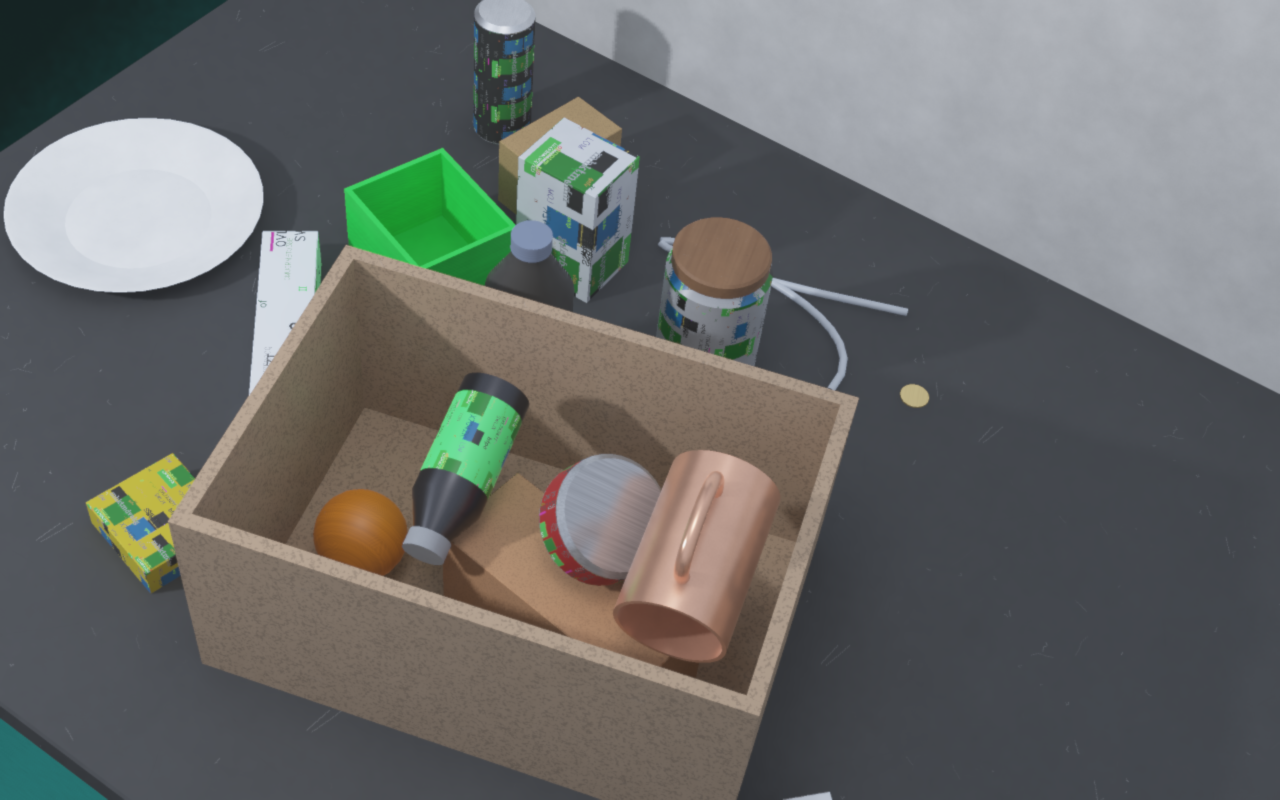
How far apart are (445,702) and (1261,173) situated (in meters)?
0.740

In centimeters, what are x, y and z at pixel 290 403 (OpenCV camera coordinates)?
(-24.0, 0.2, 111.7)

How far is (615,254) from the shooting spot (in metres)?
1.379

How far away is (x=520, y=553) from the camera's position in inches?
43.75

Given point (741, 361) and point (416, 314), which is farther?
point (741, 361)

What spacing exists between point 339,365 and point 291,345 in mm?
97

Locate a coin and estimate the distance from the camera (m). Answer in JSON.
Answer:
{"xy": [914, 396], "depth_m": 1.339}

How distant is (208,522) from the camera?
3.286ft

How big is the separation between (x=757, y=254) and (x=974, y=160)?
0.910 feet

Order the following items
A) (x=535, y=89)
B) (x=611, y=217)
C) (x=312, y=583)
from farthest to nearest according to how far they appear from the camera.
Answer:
(x=535, y=89), (x=611, y=217), (x=312, y=583)

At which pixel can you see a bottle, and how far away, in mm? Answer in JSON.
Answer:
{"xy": [463, 464], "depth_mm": 1093}

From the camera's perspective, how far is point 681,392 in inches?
45.21

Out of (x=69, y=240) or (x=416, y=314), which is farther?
(x=69, y=240)

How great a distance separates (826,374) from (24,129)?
1787 mm

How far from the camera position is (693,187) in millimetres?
1481

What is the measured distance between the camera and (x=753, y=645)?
3.847 feet

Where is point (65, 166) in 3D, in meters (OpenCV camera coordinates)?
(-0.499, -0.203, 1.411)

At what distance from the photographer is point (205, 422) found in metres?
1.264

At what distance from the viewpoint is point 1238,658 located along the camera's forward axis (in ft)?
3.949
